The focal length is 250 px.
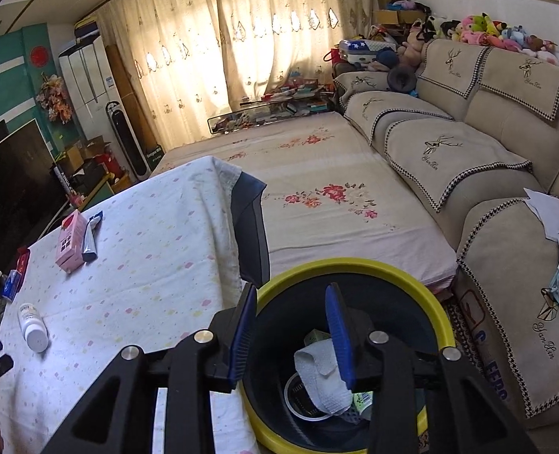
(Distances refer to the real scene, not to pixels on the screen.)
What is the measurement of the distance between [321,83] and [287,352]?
268.6 cm

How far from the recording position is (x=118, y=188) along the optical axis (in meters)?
1.988

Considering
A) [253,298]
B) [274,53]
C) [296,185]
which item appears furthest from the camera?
[274,53]

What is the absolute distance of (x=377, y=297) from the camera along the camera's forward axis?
0.917ft

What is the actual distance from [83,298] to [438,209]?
1.022 metres

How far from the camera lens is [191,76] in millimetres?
2231

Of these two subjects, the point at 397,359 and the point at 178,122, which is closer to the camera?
the point at 397,359

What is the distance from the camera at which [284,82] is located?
7.728 ft

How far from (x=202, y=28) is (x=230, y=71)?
24.72 inches

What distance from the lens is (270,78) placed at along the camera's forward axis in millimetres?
2349

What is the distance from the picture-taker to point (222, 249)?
12.93 inches

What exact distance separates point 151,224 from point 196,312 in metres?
0.193

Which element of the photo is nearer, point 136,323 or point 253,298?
point 253,298

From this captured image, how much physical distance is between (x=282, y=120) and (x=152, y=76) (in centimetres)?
159.6

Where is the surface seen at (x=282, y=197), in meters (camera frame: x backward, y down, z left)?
(-1.255, -0.148, -0.016)

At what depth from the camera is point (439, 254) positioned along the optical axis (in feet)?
2.553

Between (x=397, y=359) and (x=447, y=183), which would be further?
(x=447, y=183)

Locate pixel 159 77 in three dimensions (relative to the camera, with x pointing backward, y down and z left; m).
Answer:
(-2.146, -1.665, 1.349)

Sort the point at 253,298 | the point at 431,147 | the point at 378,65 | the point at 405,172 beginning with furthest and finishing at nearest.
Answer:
the point at 378,65 > the point at 405,172 > the point at 431,147 > the point at 253,298

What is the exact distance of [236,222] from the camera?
48.9 cm

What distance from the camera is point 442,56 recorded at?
1131mm

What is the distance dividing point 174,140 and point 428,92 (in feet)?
8.751

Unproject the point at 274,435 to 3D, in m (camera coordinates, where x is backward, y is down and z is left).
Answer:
(-0.159, 0.182, 0.007)
